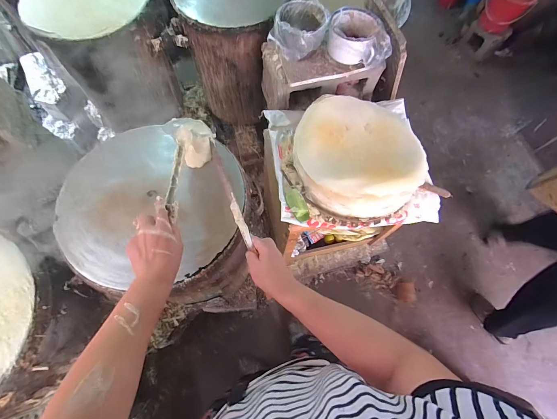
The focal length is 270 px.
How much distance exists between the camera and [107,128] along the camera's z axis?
137.8 cm

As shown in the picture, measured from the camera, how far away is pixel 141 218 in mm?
446

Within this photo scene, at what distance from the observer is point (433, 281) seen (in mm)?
1382

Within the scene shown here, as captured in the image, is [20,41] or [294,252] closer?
[294,252]

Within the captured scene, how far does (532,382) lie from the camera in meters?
1.197

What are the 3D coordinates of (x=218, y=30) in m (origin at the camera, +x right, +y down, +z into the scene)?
(-0.188, -0.560, 0.838)

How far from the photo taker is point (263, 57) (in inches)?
35.46

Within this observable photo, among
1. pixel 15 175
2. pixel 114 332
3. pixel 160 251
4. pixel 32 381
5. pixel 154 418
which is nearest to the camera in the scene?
pixel 114 332

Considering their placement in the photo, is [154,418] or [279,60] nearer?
[279,60]

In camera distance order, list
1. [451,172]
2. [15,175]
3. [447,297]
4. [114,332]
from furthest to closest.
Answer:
1. [451,172]
2. [447,297]
3. [15,175]
4. [114,332]

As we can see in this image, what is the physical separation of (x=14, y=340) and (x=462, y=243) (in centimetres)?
176.2

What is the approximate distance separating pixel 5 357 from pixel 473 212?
73.69 inches

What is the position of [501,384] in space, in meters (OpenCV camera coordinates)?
(1.000, 0.783, 1.191)

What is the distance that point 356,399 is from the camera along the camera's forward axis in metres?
0.281

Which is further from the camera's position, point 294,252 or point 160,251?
point 294,252

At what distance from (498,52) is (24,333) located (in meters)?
2.944

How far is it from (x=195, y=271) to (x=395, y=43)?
82.8 cm

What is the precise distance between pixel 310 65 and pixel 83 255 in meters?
0.790

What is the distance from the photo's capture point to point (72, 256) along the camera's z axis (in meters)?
0.500

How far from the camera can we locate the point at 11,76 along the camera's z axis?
5.893 ft

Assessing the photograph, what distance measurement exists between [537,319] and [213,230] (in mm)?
1374

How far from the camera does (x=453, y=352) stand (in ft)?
4.173

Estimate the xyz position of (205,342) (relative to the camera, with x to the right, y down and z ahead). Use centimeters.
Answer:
(-33.2, 60.6, 121.0)
